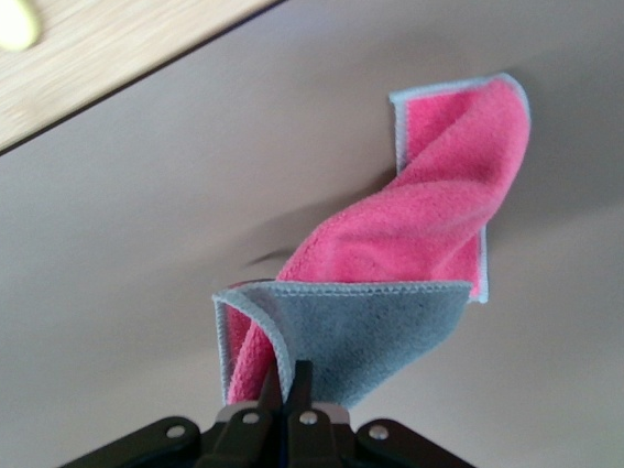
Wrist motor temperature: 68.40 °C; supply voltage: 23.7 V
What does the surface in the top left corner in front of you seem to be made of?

It looks like light-coloured wood or a wood-effect board.

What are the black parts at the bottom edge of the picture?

They are the jaws of your gripper.

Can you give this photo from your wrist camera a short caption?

Gripper at a folded pink and blue cloth

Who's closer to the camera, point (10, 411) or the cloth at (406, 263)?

the cloth at (406, 263)

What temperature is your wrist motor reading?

68.40 °C

